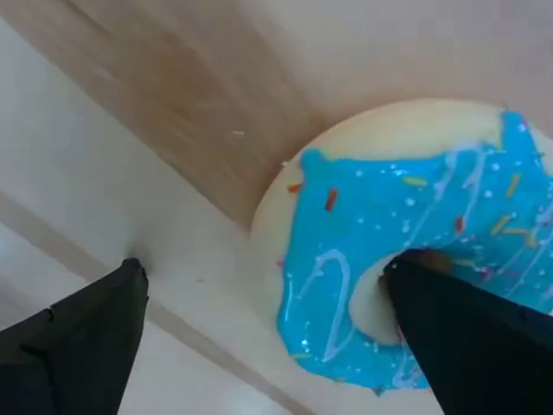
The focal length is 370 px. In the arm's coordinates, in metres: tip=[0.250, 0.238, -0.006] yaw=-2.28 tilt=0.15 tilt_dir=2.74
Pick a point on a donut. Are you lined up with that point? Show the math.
Donut: pixel (433, 174)
Where the gripper would land: (269, 273)
Offset right in the image ~ 0.029 m
Offset up in the image ~ 0.038 m
Image right, in the arm's axes = (cos(yaw), sin(yaw)) = (cos(-2.28), sin(-2.28)) = (-0.651, -0.759)
Image up, in the arm's axes = (-sin(yaw), cos(yaw)) = (0.759, -0.651)
Move = offset right * image right + offset up * image up = 0.029 * (-0.651, -0.759) + 0.038 * (0.759, -0.651) = (0.010, -0.047) m
Target = tip + move = (0.250, 0.238) + (0.010, -0.047) = (0.260, 0.191) m
Distance to move = sqrt(0.010**2 + (-0.047)**2) = 0.048 m
Lined up (within 0.02 m)? 0.048 >= 0.02, so no
